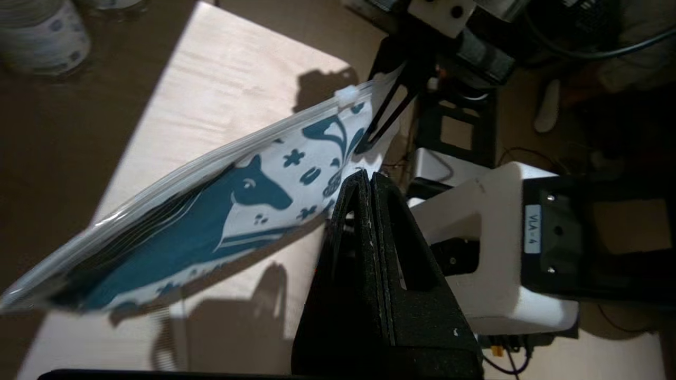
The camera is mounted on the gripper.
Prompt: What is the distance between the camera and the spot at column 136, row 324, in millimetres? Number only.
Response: 282

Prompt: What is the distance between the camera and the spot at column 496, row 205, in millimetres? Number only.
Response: 311

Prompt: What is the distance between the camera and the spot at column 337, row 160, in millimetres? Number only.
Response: 200

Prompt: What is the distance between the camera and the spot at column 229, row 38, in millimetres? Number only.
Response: 377

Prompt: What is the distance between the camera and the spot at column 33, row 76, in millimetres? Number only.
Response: 288

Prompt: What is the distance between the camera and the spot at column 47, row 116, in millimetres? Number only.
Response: 300

